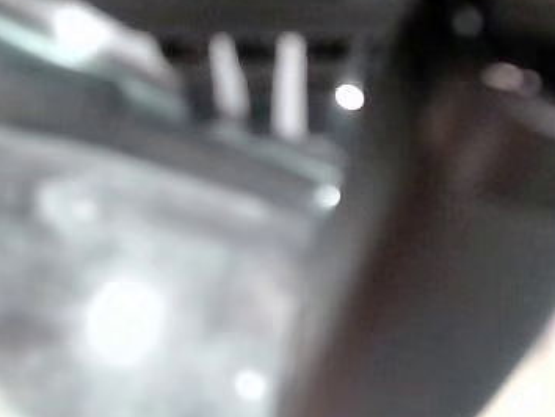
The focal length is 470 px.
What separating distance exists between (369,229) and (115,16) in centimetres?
4.5

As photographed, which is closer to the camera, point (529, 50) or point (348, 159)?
point (529, 50)

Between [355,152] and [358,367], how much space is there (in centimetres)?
3.3

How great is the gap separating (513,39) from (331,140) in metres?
0.083

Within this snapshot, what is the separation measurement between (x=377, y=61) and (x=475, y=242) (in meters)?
0.030

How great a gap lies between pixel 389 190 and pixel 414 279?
12 mm

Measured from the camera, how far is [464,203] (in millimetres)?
52

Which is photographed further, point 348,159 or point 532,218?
point 348,159

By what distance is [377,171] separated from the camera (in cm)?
6.3

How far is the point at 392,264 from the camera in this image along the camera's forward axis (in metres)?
0.061

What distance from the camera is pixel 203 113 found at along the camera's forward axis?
115 mm

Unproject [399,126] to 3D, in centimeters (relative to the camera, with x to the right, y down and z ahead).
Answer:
(1.5, -1.0, 5.9)

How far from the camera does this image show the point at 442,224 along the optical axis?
5.5cm

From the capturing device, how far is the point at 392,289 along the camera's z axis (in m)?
0.063

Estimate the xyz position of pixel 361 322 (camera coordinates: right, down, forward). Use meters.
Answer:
(0.012, 0.016, 0.069)

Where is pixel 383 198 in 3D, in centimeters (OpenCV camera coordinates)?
(1.4, -0.1, 6.0)

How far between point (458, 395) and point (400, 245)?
30 mm

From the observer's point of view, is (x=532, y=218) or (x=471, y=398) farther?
(x=471, y=398)

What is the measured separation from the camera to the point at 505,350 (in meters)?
0.066

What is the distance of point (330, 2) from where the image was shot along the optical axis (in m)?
0.058

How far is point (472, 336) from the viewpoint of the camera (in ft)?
0.213
